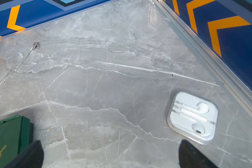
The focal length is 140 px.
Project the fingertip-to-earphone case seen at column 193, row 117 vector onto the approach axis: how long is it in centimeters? The earphone case seen at column 193, row 117: 9.0cm.
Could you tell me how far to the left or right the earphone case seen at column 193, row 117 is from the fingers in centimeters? That's 12.2cm to the right.
